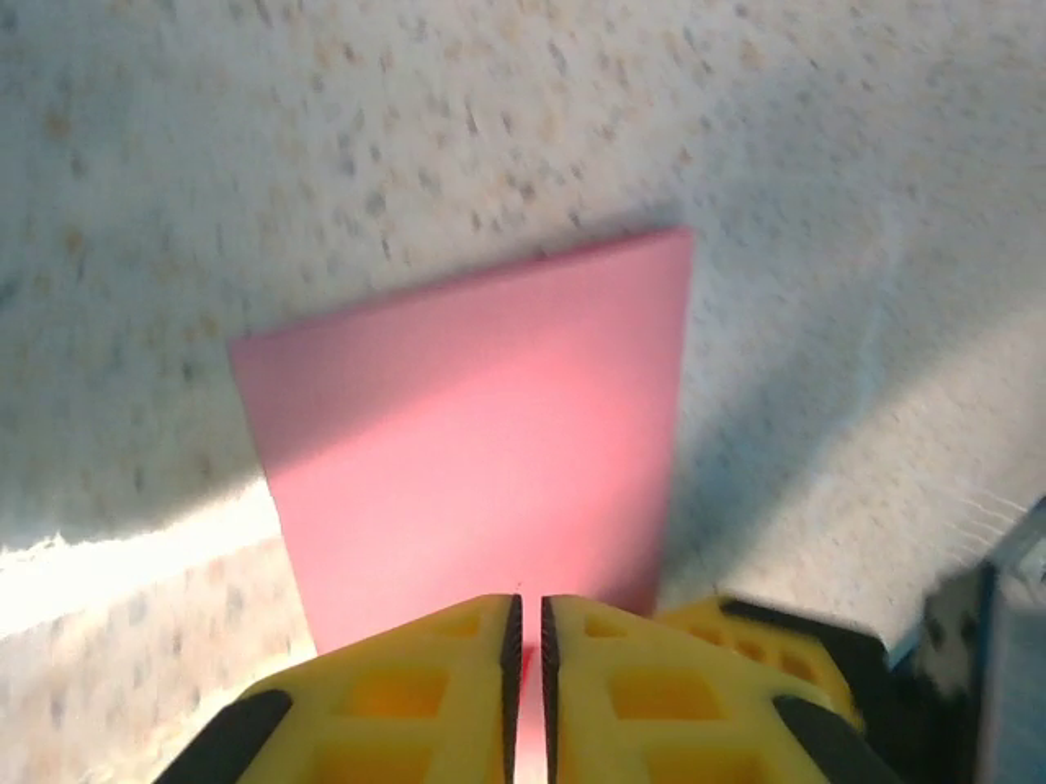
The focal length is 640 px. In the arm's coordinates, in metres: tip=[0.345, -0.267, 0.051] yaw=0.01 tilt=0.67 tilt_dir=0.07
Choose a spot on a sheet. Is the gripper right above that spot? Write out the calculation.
Sheet: pixel (491, 432)
Where the gripper would land: (404, 502)
Gap right in the picture ~ 0.019 m
Gap up in the picture ~ 0.009 m
Picture right, in the arm's axes = (cos(yaw), sin(yaw)) = (cos(0.01), sin(0.01)) = (1.000, 0.010)
Picture up, in the arm's axes = (-sin(yaw), cos(yaw)) = (-0.010, 1.000)
Move = gap right * picture right + gap up * picture up = 0.019 * (1.000, 0.010) + 0.009 * (-0.010, 1.000) = (0.019, 0.009) m
Target = tip + move = (0.345, -0.267) + (0.019, 0.009) = (0.364, -0.258) m
Distance to move = sqrt(0.019**2 + 0.009**2) = 0.021 m
Lined up (within 0.02 m)? 0.021 >= 0.02, so no
